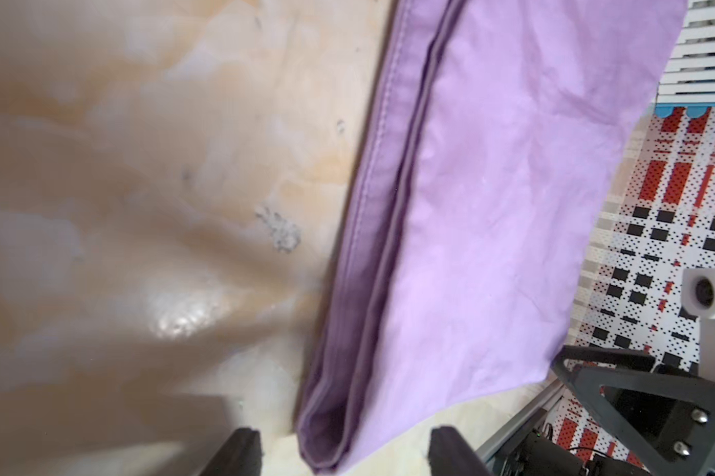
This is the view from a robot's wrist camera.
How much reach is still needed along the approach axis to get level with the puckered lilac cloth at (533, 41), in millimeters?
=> That'd be 90 mm.
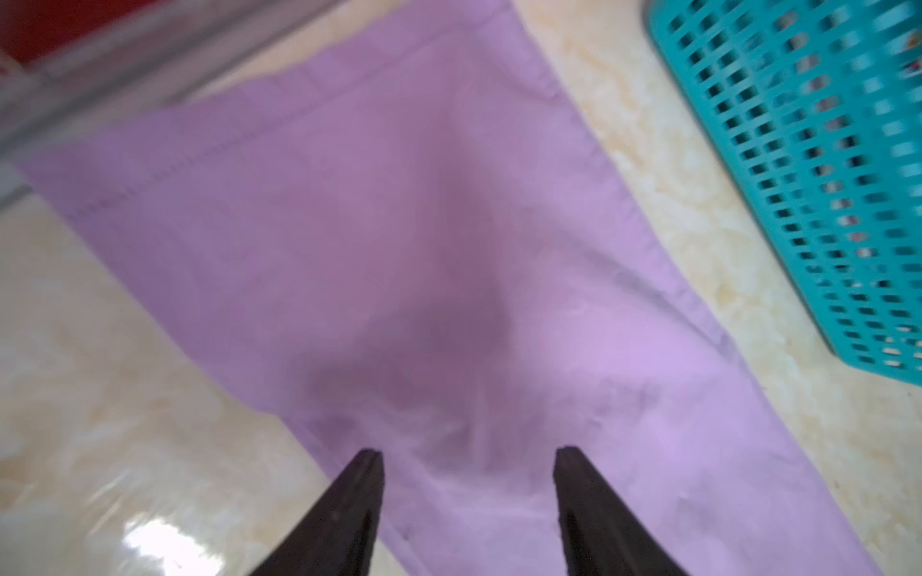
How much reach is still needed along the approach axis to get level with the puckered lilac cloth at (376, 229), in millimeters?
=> That'd be 63 mm.
